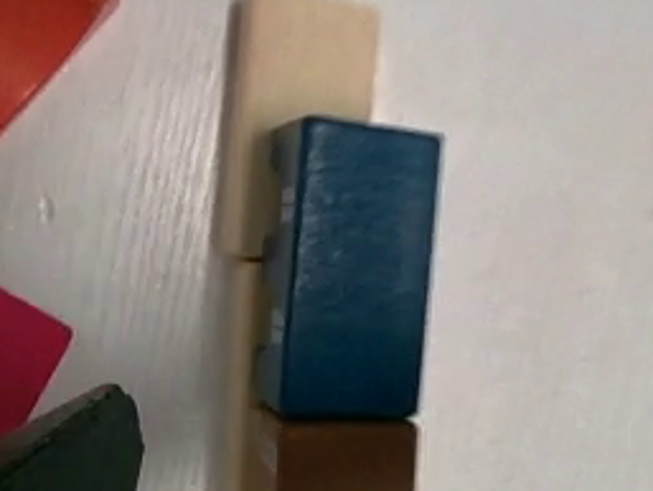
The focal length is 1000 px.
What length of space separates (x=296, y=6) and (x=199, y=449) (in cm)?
10.4

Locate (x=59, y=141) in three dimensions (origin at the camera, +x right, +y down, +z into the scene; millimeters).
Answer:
(-58, -23, 229)

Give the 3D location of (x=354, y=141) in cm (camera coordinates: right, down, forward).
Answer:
(0.6, -2.0, 20.0)

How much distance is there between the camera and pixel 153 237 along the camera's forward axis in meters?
0.234

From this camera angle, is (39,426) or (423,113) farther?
(423,113)

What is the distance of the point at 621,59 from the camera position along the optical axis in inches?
10.38

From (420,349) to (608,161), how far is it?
93 millimetres

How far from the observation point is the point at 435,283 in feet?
0.826

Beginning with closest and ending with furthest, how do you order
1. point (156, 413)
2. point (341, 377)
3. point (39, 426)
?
point (39, 426) → point (341, 377) → point (156, 413)

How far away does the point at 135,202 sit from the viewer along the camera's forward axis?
0.233 meters

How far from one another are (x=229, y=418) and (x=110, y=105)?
7.6 cm

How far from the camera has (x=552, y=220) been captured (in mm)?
260

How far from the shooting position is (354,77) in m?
0.230

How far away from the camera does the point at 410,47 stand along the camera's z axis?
24.9cm

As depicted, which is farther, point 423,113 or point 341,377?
point 423,113

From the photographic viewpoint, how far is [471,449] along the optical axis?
255mm

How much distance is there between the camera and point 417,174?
0.203 metres

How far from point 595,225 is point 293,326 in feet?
0.344

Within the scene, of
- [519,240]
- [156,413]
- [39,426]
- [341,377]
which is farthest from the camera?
[519,240]

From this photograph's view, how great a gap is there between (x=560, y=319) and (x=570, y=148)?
4.5 centimetres

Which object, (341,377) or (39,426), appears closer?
(39,426)

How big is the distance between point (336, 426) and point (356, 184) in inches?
1.91

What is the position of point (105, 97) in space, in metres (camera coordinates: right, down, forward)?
(-0.049, -0.033, 0.231)
